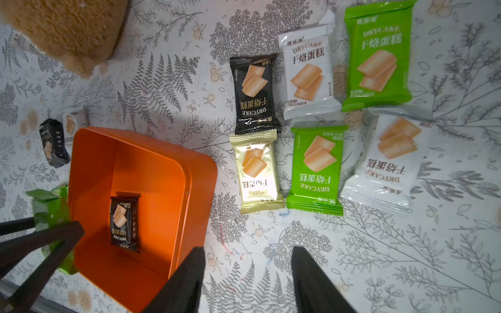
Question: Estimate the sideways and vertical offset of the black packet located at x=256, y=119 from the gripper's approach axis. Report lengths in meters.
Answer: right: 0.008 m, then up: 0.037 m

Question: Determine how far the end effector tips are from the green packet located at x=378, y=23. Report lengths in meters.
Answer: 0.200 m

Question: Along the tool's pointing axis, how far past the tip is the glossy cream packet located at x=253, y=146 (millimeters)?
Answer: 110 mm

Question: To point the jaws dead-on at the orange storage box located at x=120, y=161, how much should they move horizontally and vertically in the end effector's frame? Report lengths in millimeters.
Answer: left: 204 mm, then down: 43 mm

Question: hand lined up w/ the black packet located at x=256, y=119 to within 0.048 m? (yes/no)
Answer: yes

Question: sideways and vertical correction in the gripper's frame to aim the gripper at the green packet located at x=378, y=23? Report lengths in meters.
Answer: right: 0.110 m, then up: 0.116 m

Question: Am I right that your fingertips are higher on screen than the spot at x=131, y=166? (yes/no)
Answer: no

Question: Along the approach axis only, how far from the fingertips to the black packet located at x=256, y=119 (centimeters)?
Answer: 12.4 cm

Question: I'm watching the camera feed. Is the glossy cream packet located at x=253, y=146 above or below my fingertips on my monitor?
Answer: above

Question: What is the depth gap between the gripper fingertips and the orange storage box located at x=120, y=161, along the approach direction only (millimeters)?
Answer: 182 mm

